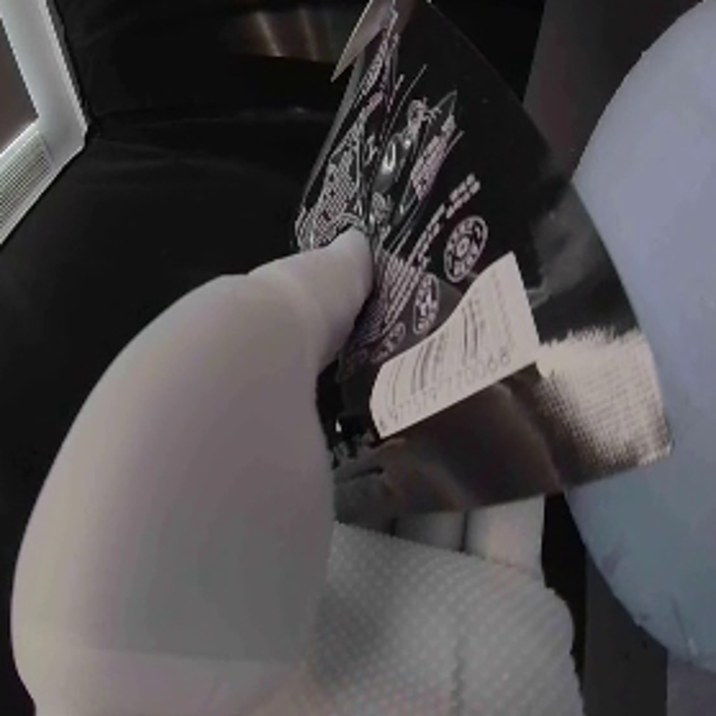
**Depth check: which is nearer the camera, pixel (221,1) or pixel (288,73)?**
Pixel (221,1).

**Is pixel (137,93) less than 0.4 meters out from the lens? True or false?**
False.

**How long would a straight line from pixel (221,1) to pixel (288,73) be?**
About 0.278 meters.

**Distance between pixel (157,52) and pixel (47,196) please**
About 0.617 meters.

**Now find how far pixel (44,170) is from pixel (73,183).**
About 0.145 meters.

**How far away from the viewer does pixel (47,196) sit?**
About 0.901 meters.

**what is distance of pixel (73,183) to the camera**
About 0.940 meters.

